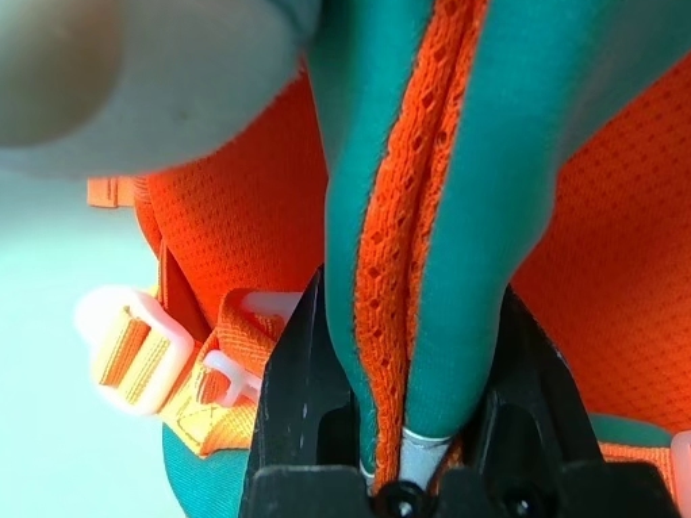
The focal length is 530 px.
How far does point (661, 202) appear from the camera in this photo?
0.11 m

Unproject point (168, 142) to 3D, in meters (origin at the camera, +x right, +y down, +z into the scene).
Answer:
(-0.020, -0.013, 0.061)

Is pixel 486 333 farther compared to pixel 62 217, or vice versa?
pixel 62 217

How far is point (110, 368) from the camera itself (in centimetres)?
13.8

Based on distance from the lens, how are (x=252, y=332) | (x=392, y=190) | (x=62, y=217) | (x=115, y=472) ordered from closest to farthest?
(x=392, y=190)
(x=252, y=332)
(x=115, y=472)
(x=62, y=217)

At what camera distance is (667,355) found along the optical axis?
0.12m

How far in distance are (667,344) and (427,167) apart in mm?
92

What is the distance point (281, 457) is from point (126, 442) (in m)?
0.17

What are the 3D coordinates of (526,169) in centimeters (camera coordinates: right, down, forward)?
(2.0, -1.0, 5.8)

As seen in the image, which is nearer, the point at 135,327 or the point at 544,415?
the point at 544,415

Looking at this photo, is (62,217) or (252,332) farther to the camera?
(62,217)

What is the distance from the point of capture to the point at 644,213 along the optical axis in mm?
110

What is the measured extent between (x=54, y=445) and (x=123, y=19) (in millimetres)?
214

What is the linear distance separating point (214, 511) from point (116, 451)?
0.348ft

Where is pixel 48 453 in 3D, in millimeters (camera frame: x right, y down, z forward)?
(-117, 76, 213)

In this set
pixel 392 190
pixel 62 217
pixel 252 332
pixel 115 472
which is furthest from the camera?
pixel 62 217

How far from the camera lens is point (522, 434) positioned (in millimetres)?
75

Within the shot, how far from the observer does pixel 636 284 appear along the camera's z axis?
0.382 ft

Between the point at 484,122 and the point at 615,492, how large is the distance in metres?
0.04

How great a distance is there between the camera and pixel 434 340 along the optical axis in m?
0.07

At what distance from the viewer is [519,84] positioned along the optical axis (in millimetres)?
53

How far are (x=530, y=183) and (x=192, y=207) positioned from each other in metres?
0.10

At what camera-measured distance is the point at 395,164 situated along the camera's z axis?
0.196ft
